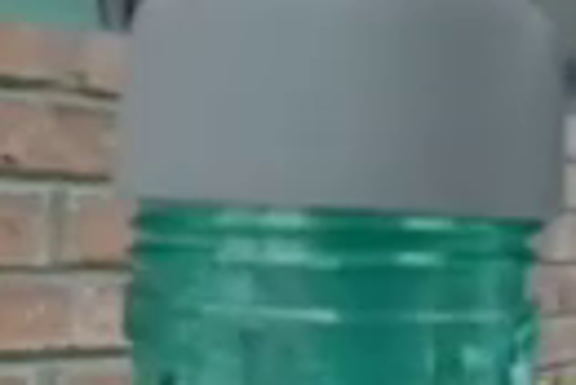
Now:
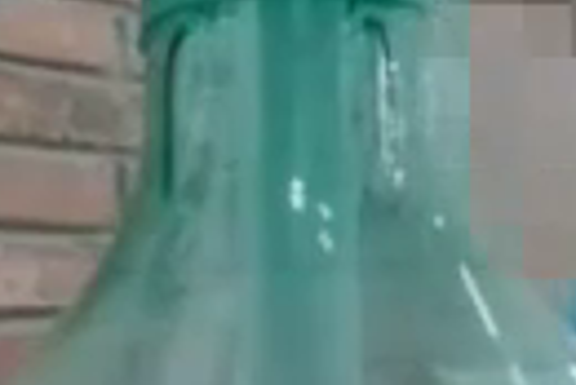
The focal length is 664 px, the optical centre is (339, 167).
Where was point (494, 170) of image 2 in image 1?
out of view
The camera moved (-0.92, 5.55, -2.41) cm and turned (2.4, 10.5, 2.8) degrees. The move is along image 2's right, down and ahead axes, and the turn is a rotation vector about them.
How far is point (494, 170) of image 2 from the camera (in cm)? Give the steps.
Match in image 1: out of view, so can't triangulate
Estimated depth ~ 90.3 cm
